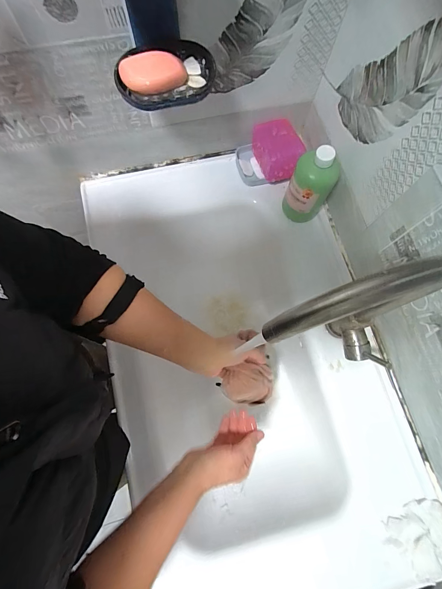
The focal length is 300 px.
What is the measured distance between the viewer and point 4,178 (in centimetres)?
56.6

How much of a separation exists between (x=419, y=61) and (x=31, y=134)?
55.9 cm

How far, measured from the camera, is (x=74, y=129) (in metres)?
0.501

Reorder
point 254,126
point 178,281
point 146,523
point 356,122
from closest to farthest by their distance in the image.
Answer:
1. point 146,523
2. point 356,122
3. point 254,126
4. point 178,281

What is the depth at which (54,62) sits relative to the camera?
40.2 cm

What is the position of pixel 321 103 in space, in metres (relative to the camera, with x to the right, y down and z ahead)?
(0.185, -0.353, 0.546)

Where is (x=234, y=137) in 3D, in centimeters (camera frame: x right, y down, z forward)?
(2.8, -31.8, 59.9)

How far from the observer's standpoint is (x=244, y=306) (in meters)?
0.688

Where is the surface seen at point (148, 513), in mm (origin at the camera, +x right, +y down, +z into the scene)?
(-86, 259, 350)

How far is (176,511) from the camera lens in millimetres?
353

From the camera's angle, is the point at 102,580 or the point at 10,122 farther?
the point at 10,122

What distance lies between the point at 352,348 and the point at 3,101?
2.134ft

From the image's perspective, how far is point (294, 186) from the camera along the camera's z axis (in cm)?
51.0

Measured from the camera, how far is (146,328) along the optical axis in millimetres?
382

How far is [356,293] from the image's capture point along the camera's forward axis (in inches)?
8.74

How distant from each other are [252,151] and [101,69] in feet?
0.999

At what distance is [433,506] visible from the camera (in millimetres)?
455

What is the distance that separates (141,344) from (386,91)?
456 mm

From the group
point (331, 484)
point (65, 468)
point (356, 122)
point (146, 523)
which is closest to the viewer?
point (65, 468)

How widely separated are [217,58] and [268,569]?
77.6 centimetres

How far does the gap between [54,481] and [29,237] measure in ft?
0.734

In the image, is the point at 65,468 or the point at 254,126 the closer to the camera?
the point at 65,468

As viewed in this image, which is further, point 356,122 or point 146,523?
point 356,122
